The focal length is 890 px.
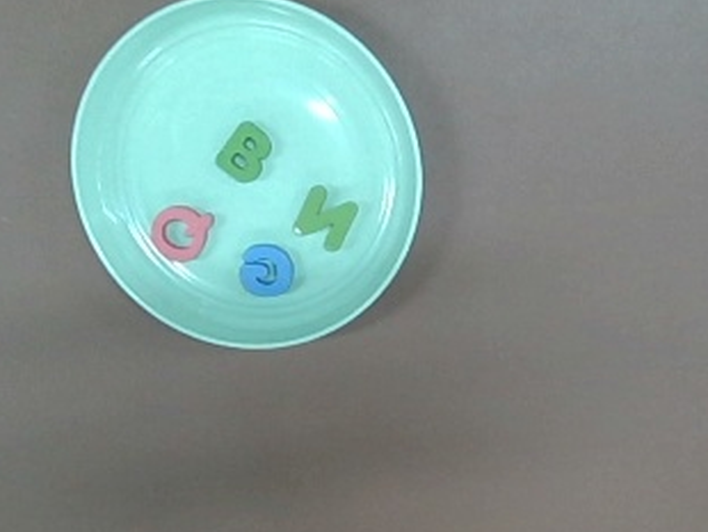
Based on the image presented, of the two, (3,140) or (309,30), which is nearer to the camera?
(309,30)

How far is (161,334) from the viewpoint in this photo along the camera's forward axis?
572mm

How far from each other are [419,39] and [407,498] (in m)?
0.28

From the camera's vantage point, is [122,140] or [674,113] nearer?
[674,113]

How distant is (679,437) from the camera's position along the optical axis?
0.54 m

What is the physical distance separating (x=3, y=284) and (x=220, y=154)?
16.1cm

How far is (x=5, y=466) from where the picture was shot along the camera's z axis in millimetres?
599

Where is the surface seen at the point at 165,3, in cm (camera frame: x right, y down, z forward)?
(-10.4, -14.6, 54.1)

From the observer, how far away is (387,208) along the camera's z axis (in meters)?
0.54

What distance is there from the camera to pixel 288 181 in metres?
0.54

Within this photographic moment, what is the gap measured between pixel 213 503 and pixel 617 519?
268 millimetres

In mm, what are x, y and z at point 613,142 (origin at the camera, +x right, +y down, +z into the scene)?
(153, -73, 519)

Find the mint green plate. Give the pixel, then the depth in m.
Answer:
(119, 85), 0.535 m

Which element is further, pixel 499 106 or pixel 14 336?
pixel 14 336

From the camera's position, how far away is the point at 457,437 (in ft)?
1.83

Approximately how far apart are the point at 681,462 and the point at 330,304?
248 mm

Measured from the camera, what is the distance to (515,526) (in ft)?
1.85

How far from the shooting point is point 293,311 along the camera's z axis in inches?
21.60
